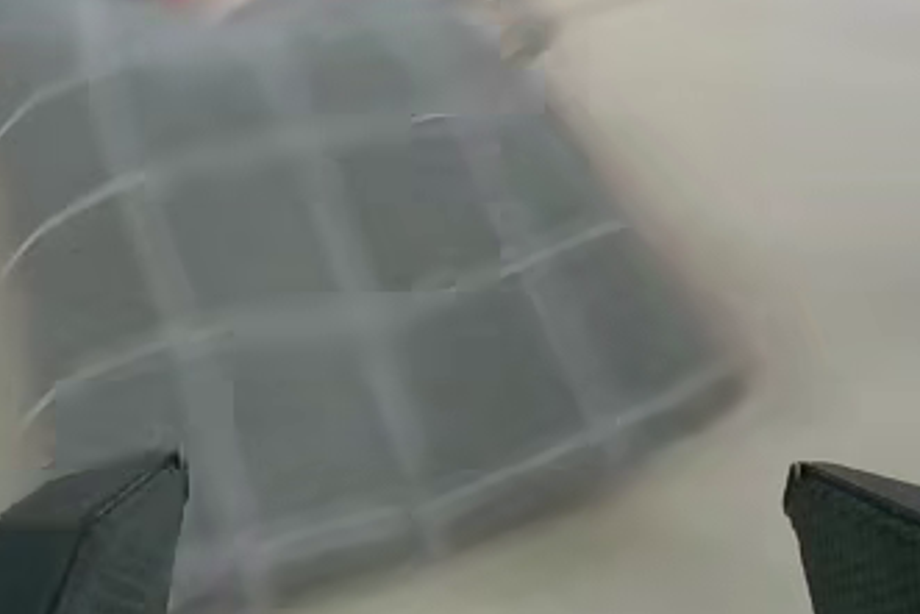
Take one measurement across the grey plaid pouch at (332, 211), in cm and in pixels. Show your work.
Real span ≈ 12.6 cm
Endpoints: (27, 315), (572, 130)
Span in pixels = √((572 - 27)² + (315 - 130)²) = 576 px
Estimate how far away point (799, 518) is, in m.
0.104
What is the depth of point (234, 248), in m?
0.216
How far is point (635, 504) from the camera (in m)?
0.201
